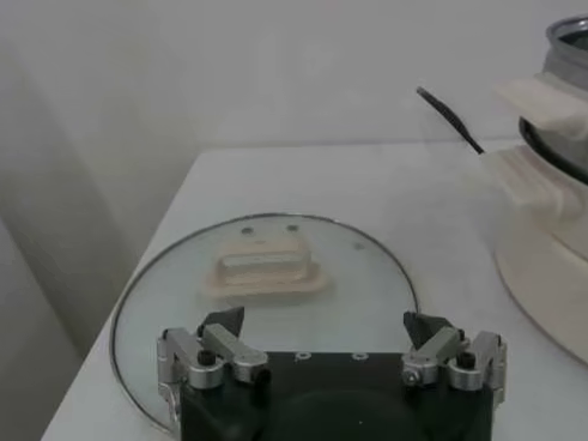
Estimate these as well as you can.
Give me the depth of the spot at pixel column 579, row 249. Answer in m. 0.285 meters
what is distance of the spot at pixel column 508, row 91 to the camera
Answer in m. 0.277 meters
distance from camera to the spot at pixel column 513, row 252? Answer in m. 0.368 meters
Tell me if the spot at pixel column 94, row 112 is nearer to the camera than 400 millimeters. no
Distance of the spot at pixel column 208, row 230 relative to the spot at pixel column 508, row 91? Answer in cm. 33.5 centimeters
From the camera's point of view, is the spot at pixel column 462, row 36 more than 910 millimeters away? no
